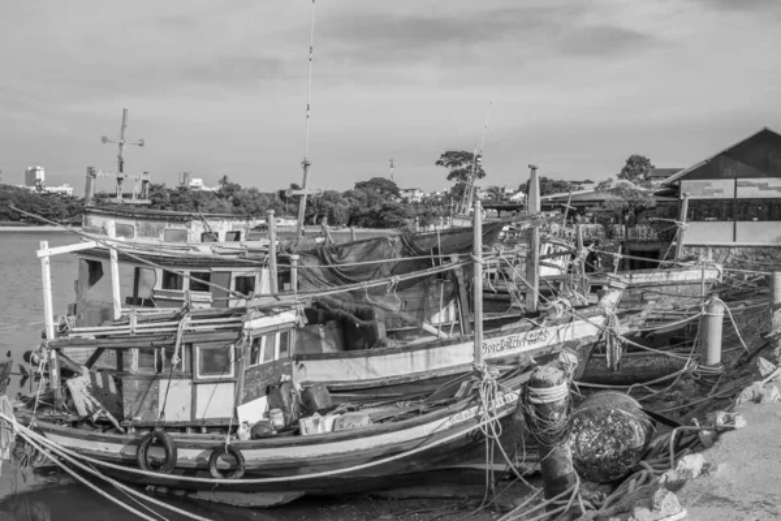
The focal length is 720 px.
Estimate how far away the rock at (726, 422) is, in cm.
677.3
